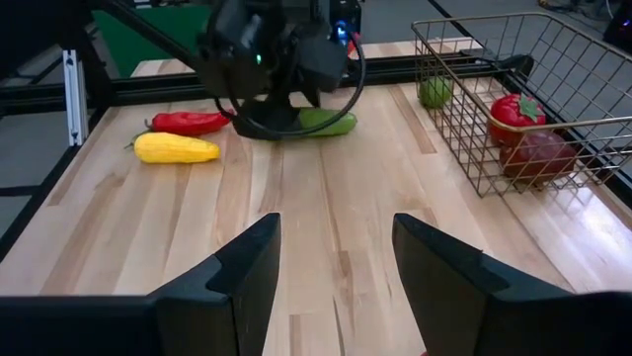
The tomato at <516, 110> is positioned to the gripper's right.
The along-axis distance from the fingertips to the tomato at <516, 110> works out to 33 cm.
